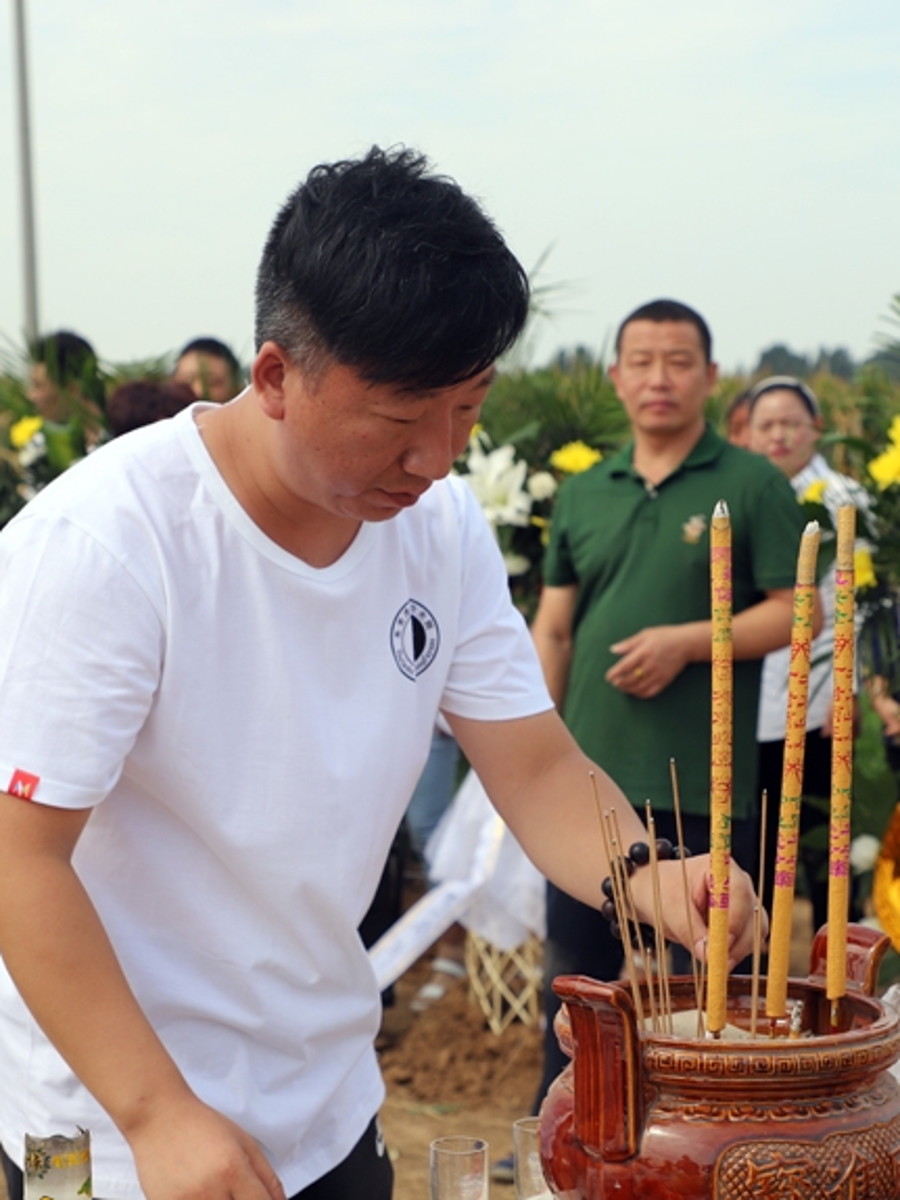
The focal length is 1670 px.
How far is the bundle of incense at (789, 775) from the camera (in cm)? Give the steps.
Edges: (811, 521), (773, 1026)
Real span: about 40.6 cm
Apparent span = sqrt((811 - 773)^2 + (1026 - 521)^2) = 506 px
Distance from the camera = focal length * real span / apparent span = 1670 * 40.6 / 506 = 134.0 cm
